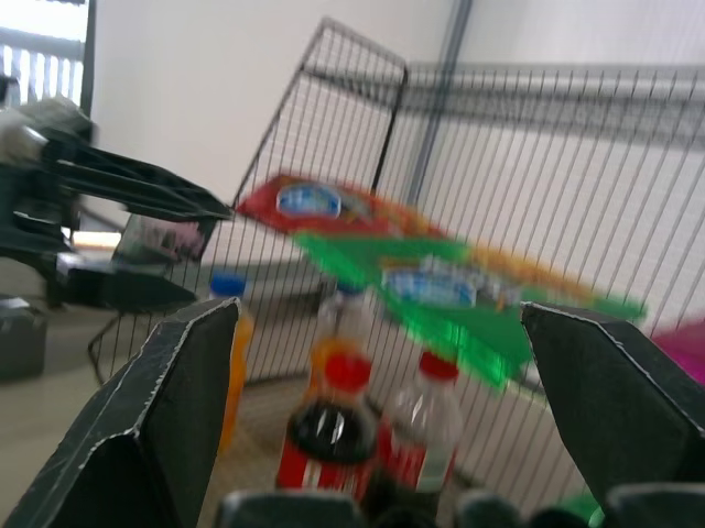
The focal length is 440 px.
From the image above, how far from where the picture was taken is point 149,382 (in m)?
0.063

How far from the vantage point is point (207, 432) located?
0.253 ft

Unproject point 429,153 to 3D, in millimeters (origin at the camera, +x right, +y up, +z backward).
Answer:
(165, 232, -901)

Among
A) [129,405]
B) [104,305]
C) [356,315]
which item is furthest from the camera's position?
[356,315]

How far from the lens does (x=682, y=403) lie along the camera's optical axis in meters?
0.061

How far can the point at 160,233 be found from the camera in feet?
0.837

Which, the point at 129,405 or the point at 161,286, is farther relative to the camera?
the point at 161,286

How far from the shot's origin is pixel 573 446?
0.264 ft

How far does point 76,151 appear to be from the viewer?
0.771 feet

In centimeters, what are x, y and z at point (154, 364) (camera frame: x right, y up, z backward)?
(-3.0, -1.5, -6.7)

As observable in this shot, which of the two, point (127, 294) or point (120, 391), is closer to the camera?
point (120, 391)

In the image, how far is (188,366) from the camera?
7.0 centimetres

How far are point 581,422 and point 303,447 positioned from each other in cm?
22.4

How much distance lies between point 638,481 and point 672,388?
0.015m

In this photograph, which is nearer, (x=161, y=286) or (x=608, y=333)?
(x=608, y=333)

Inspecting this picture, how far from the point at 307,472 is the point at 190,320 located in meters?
0.226

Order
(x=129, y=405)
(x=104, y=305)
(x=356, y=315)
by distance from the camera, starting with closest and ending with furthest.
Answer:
(x=129, y=405) < (x=104, y=305) < (x=356, y=315)

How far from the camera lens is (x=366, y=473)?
10.83 inches

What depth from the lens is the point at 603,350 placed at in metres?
0.073

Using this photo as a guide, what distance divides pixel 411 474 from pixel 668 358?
0.899 feet

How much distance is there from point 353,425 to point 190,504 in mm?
211

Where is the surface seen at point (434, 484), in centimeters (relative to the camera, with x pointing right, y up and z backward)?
(6.1, -15.8, -31.2)

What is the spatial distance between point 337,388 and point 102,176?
18.2 centimetres
